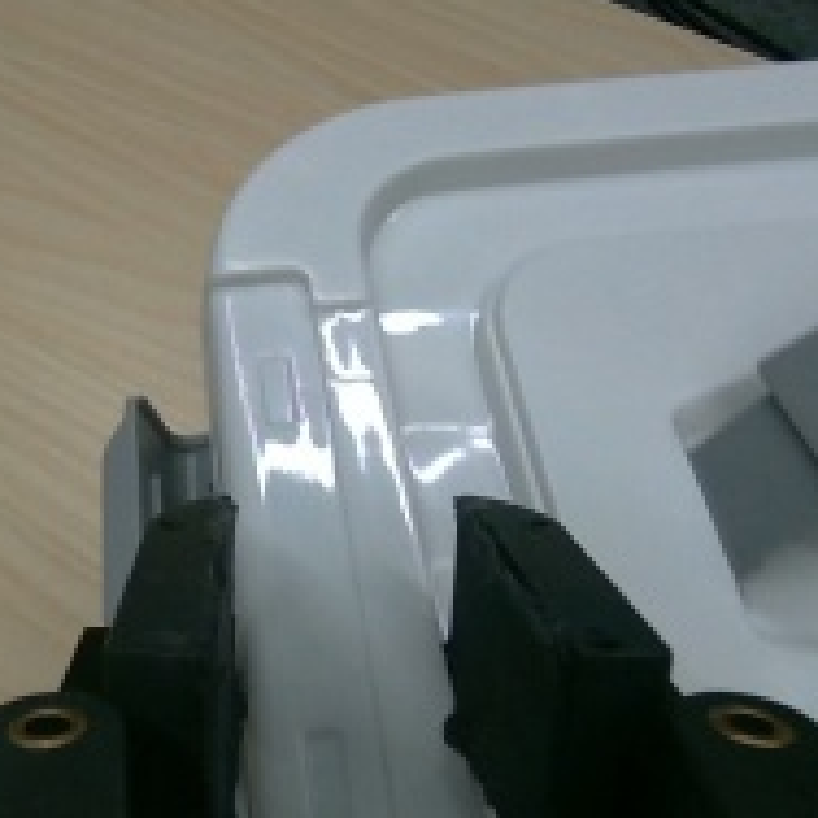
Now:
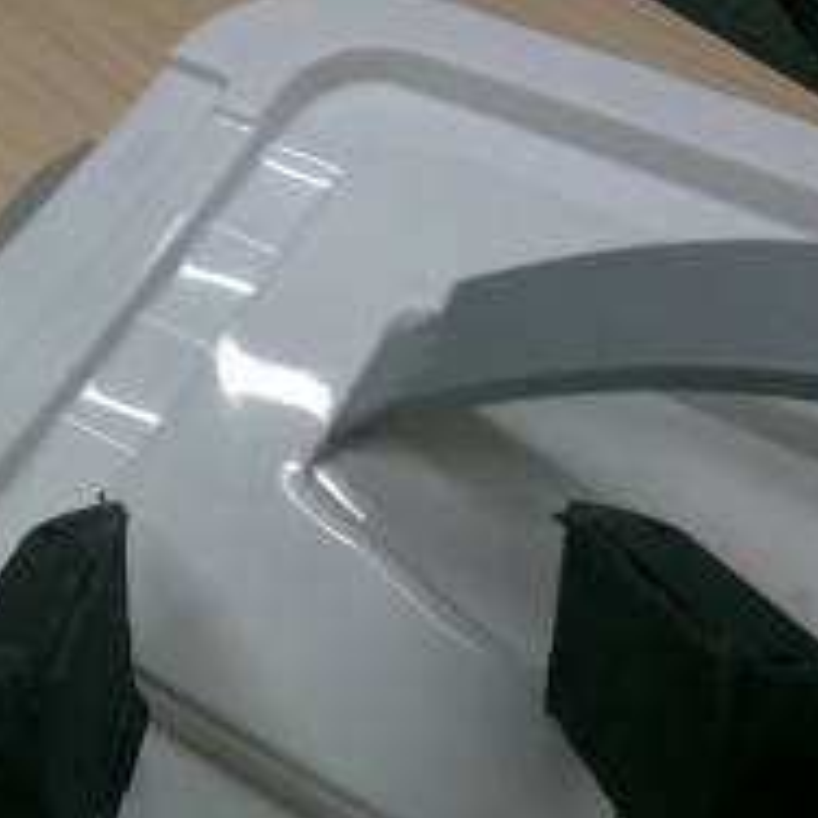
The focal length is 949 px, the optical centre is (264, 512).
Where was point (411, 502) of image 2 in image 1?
moved
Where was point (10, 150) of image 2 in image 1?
out of view
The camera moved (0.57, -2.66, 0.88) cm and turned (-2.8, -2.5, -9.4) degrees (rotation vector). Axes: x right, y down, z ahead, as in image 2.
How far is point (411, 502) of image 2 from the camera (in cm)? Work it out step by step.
In image 1: it moved, so can't triangulate
Depth: about 18.3 cm
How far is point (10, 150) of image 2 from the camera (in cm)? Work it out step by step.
In image 1: out of view, so can't triangulate
Depth: about 33.4 cm
